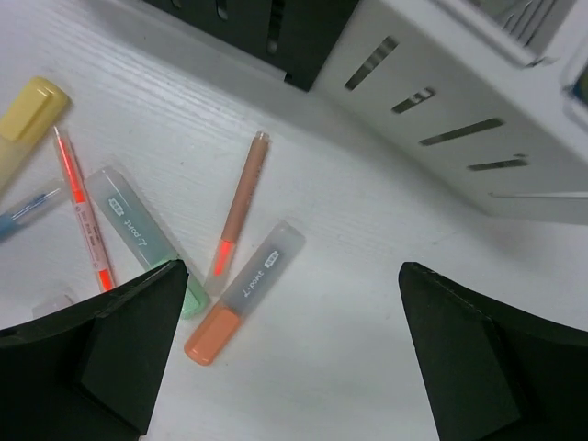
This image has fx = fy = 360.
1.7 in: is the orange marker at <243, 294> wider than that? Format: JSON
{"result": false}

